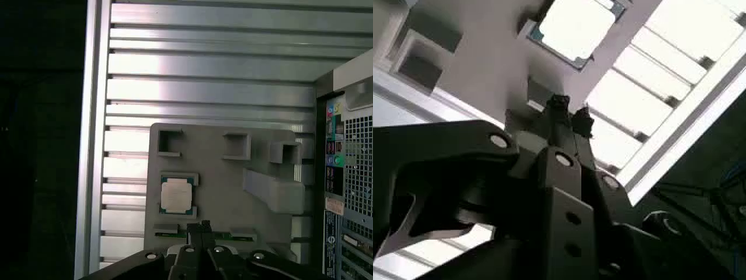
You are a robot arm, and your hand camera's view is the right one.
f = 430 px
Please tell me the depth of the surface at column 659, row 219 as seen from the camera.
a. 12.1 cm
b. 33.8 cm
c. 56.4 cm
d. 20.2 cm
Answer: a. 12.1 cm
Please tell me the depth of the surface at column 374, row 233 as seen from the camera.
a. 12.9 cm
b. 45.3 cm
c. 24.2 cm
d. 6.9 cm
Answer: d. 6.9 cm
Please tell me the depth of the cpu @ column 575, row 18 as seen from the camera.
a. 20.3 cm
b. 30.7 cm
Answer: b. 30.7 cm
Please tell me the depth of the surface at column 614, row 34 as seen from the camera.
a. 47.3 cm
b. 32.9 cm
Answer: b. 32.9 cm
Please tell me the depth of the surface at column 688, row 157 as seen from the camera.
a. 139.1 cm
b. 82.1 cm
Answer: a. 139.1 cm
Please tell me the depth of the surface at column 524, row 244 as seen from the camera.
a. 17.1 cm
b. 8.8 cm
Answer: b. 8.8 cm
